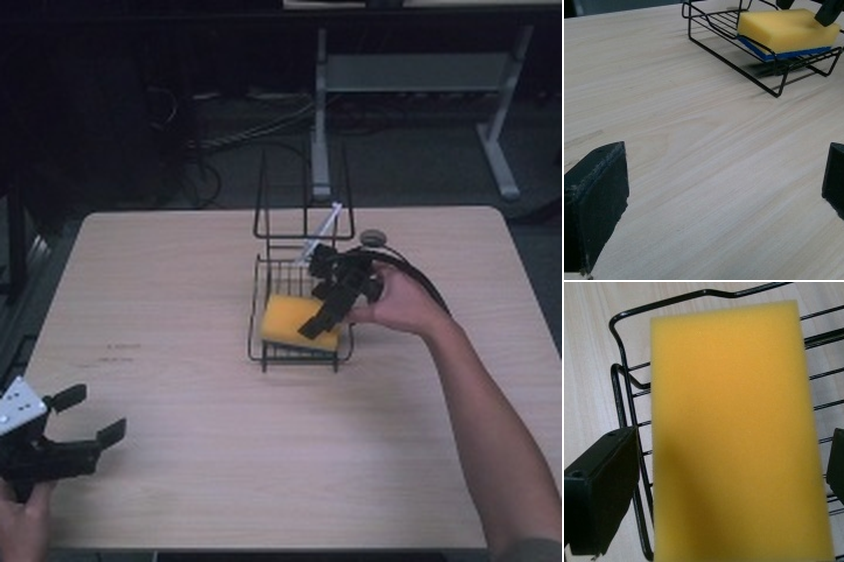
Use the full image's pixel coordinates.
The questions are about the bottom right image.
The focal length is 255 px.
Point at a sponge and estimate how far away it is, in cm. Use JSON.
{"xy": [736, 427], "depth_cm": 10.6}
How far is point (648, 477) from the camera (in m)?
0.17
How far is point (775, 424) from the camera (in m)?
0.10
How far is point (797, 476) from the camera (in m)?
0.10
